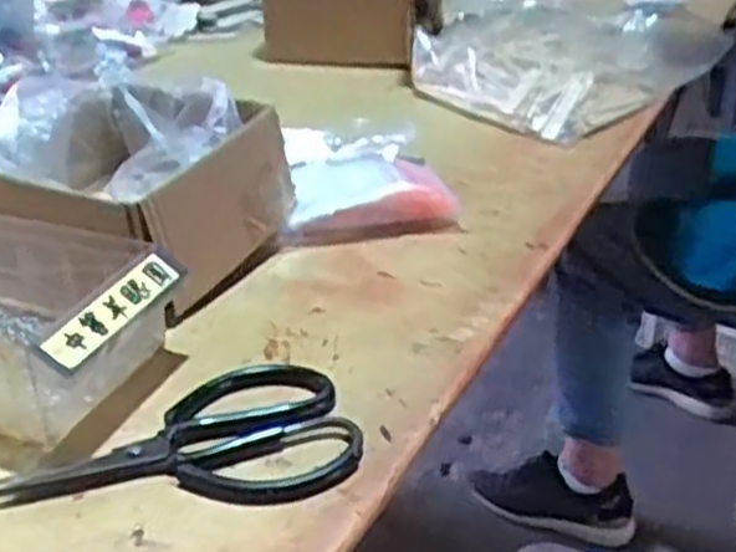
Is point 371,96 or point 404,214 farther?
point 371,96

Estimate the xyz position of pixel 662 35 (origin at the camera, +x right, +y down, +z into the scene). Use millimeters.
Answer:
(371, -304, 1153)

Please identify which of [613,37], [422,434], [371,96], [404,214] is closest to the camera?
[422,434]

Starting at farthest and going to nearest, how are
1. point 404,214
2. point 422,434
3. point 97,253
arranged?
point 404,214 > point 97,253 > point 422,434

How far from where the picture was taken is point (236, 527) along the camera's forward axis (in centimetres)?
43.5

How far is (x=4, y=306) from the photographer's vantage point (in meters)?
0.613

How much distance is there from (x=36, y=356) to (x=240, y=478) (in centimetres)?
11.9

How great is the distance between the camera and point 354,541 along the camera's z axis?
431 mm

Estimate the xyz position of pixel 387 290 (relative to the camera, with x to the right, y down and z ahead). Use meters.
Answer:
(0.013, 0.010, 0.631)

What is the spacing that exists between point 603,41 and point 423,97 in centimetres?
33.0

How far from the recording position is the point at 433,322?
1.963ft

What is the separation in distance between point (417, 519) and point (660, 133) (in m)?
0.746

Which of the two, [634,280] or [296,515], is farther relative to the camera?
[634,280]

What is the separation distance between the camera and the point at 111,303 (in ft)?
1.645

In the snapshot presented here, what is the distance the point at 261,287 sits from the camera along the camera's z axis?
65.0 centimetres

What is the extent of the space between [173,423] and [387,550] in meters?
1.053

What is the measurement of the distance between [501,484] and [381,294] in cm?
103.9

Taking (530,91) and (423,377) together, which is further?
(530,91)

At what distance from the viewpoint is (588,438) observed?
4.642 feet

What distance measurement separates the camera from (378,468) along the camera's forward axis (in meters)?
0.468

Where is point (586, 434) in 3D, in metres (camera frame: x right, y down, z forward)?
(0.341, 0.247, 1.425)

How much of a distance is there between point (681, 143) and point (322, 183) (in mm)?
1008

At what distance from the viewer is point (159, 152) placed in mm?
711
